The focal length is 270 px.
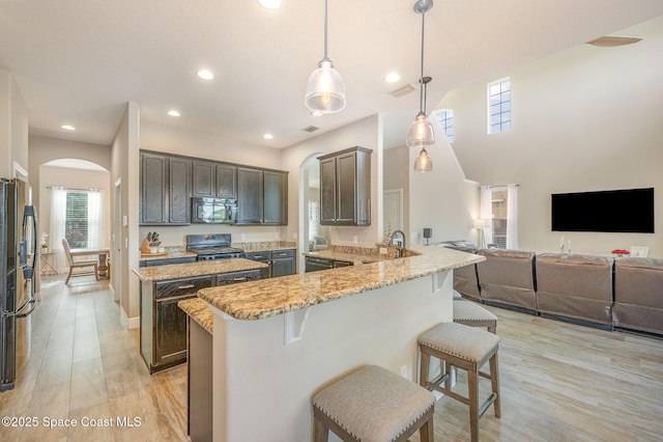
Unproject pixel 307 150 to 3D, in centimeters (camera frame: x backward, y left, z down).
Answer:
(-532, 48, -136)

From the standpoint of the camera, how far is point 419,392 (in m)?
1.27

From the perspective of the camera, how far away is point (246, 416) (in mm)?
1180

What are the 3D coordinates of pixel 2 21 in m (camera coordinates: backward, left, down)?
(-2.13, 2.57, -1.56)

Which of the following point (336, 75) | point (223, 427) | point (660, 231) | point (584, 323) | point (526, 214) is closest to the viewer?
point (223, 427)

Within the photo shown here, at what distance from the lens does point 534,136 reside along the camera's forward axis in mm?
7465

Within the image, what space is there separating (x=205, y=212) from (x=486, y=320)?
14.0 feet

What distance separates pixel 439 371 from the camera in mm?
2305

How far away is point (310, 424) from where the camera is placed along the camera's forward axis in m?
1.40

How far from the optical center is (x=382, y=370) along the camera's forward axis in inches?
57.3

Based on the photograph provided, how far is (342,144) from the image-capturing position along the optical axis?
4.58 m

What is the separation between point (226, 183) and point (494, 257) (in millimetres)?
4669

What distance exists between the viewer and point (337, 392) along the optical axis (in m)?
1.29

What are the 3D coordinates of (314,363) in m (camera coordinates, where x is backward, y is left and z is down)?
(-1.41, 0.09, 0.74)

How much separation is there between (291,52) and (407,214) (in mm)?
4529

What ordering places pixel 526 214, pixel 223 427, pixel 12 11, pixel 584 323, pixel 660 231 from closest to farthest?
pixel 223 427 → pixel 12 11 → pixel 584 323 → pixel 660 231 → pixel 526 214

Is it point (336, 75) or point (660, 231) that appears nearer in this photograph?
point (336, 75)

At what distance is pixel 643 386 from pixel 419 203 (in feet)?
15.0

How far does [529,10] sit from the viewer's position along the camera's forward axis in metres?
1.99

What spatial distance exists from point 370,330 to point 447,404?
1125 mm

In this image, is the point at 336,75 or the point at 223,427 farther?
the point at 336,75

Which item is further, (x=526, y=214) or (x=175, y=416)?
(x=526, y=214)

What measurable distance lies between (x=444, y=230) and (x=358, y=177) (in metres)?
4.27
